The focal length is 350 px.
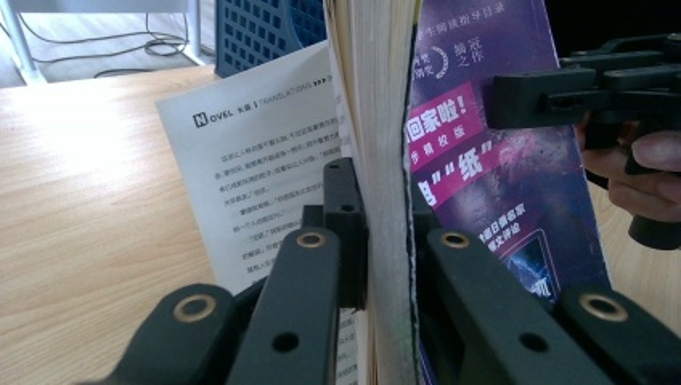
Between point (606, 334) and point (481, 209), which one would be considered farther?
point (481, 209)

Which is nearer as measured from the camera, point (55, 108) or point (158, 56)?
point (55, 108)

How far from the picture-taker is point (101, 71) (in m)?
1.576

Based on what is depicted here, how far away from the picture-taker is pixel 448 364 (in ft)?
0.197

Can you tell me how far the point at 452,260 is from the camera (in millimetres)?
64

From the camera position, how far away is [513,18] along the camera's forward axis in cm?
15.4

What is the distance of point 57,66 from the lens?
60.07 inches

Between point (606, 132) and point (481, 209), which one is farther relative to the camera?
point (606, 132)

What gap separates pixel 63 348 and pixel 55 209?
0.365 feet

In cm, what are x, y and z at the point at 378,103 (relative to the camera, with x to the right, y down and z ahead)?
(0.8, -1.8, 7.0)

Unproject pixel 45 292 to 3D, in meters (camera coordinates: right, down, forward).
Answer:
(-0.170, 0.058, 0.199)

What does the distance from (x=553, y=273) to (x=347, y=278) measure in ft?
0.434

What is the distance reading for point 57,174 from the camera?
0.269 m

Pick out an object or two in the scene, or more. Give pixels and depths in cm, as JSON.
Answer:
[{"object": "magazine", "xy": [497, 161], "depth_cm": 15.9}, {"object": "white printed page", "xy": [248, 161], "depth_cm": 15.1}]

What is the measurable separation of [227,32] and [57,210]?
0.284 m

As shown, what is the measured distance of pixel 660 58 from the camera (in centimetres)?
16.5

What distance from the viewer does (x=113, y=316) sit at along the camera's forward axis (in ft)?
0.646

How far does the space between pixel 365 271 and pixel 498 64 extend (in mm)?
125
